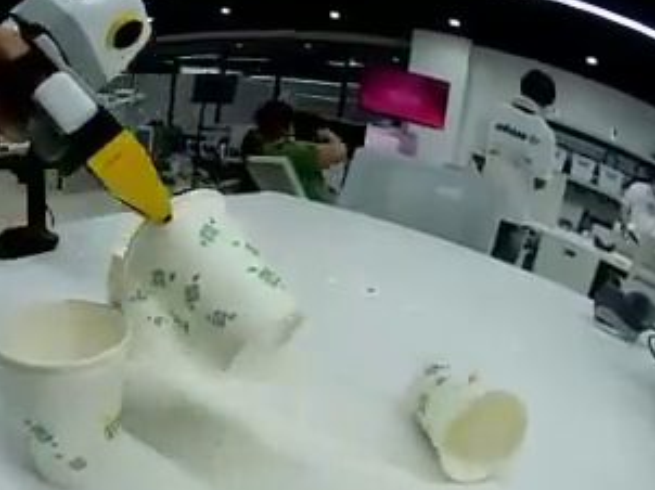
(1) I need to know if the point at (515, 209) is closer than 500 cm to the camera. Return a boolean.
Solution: True
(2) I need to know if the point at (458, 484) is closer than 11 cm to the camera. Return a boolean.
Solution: False
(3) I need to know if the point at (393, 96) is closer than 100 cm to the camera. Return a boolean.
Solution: False
